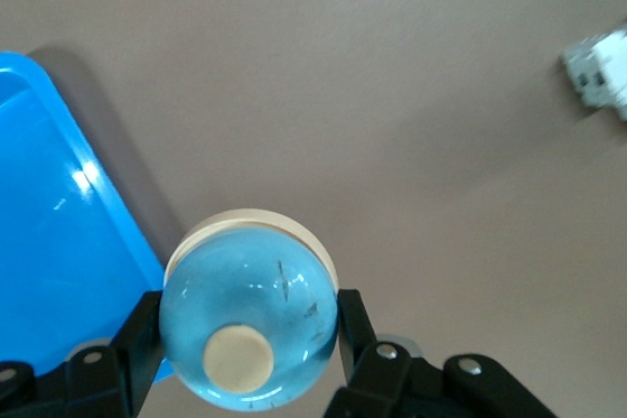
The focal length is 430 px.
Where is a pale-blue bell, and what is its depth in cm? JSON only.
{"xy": [248, 317], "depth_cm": 12.2}
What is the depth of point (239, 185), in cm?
32.9
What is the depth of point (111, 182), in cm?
30.4
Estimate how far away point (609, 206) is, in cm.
31.4
